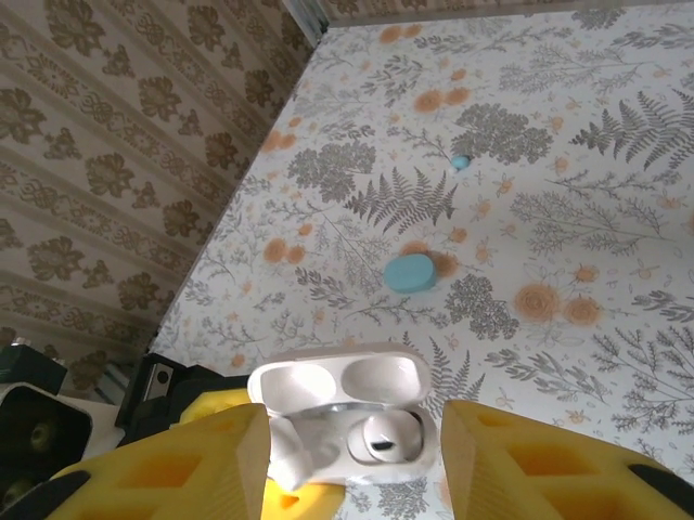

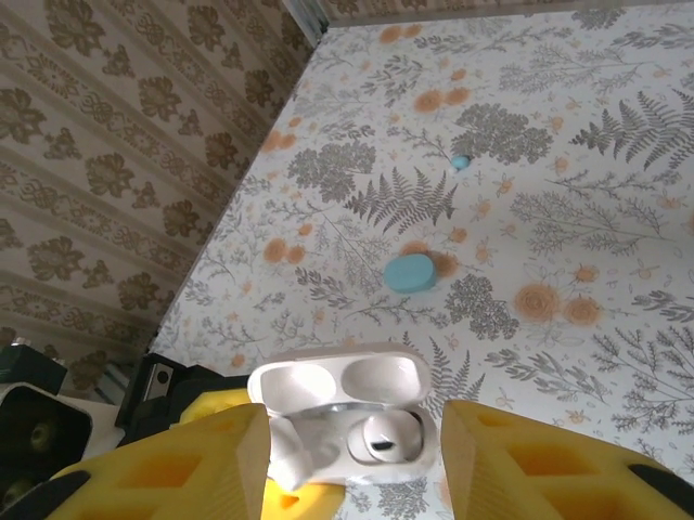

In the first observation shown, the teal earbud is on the right.
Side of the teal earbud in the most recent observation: right.
